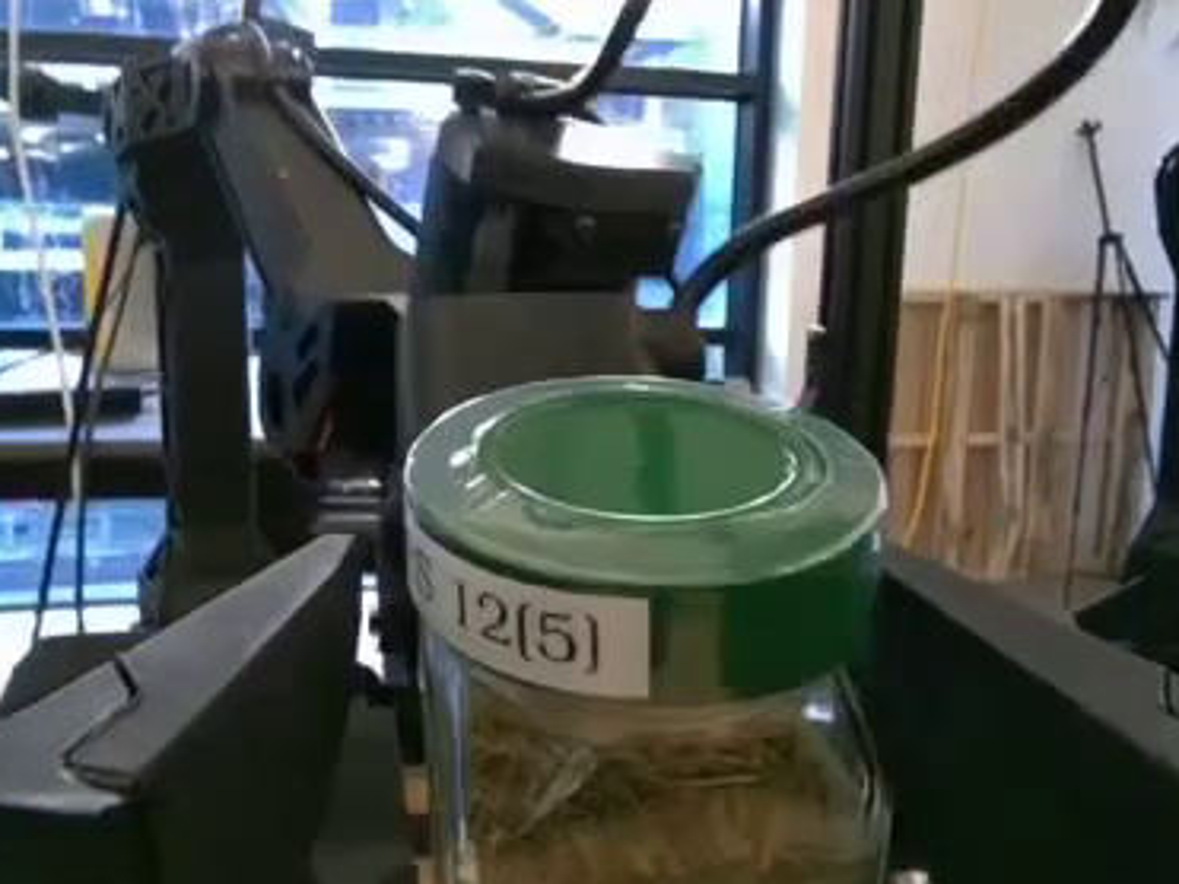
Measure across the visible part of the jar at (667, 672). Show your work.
Real size ≈ 3.9 cm
Edges: (422, 675), (842, 671)
Size in the image = √((842 - 422)² + (675 - 671)²) = 420 px
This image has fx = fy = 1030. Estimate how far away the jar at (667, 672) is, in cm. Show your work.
Distance from the camera = focal length · real size / size in the image = 1030 · 3.9 / 420 = 9.6 cm
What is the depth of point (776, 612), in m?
0.087
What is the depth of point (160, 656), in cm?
7.6
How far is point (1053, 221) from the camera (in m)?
3.400
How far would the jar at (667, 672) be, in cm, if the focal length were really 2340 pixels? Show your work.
Distance from the camera = focal length · real size / size in the image = 2340 · 3.9 / 420 = 21.7 cm
